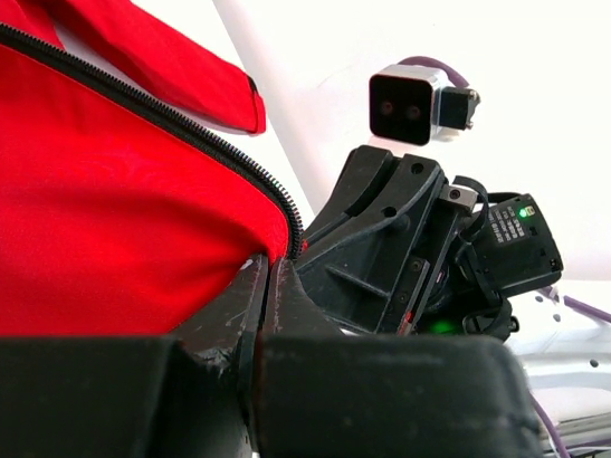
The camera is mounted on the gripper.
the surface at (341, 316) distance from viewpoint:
8.7 inches
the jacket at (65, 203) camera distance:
6.3 inches
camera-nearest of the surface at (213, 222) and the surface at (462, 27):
The surface at (213, 222)
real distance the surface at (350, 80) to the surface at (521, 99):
10.8 inches
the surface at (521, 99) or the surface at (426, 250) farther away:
The surface at (521, 99)
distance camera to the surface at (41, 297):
6.0 inches
